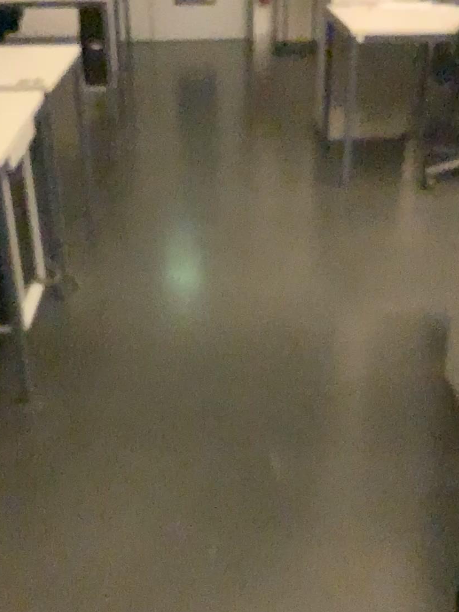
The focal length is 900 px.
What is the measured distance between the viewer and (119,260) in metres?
3.66

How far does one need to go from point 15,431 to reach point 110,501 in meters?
0.45

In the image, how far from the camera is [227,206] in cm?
428

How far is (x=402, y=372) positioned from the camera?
2.79 meters

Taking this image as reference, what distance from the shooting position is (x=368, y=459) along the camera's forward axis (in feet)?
7.79

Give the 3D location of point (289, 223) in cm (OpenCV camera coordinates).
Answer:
(27, -37, 406)

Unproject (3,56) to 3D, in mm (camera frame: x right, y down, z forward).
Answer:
(-937, -1027, 3782)

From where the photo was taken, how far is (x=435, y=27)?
4.75 m

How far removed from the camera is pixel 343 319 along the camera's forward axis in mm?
3143

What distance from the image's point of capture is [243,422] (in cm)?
255

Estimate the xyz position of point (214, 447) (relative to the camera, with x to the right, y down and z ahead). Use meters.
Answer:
(-0.04, 0.39, 2.44)

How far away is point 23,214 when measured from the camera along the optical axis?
9.63ft

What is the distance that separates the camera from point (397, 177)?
4688 mm
